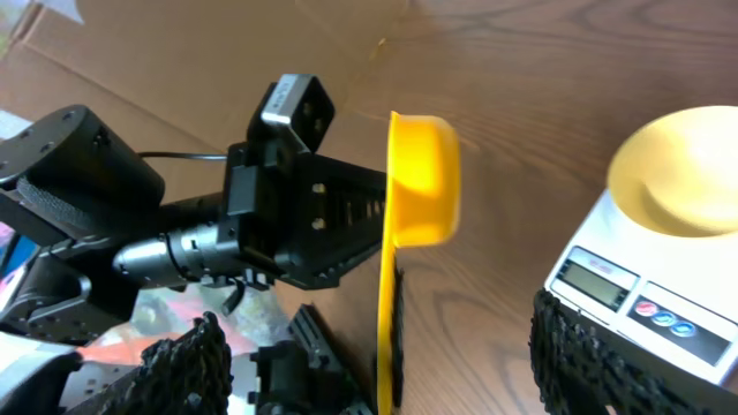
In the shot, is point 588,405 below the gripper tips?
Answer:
Yes.
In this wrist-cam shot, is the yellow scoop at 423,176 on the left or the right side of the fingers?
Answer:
Right!
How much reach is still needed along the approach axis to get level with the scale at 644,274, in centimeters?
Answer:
Close to 21.5 centimeters.
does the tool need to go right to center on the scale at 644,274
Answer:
Yes.
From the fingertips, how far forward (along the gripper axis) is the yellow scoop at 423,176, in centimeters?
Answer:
Approx. 7.7 centimeters.
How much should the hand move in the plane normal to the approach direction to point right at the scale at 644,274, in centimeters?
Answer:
It's 25.5 centimeters to the right and 12.9 centimeters down.
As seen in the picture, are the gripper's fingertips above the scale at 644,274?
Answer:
No.
